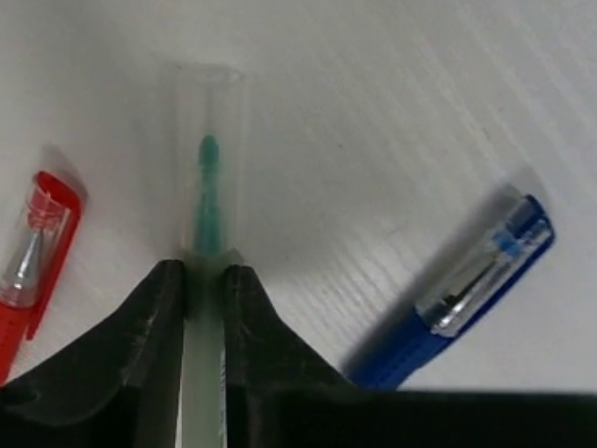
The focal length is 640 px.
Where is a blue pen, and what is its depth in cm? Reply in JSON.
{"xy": [448, 310], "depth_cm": 14.1}
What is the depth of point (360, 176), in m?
0.136
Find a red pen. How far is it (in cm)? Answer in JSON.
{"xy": [51, 213], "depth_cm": 14.4}
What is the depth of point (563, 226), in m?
0.135
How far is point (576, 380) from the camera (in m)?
0.152
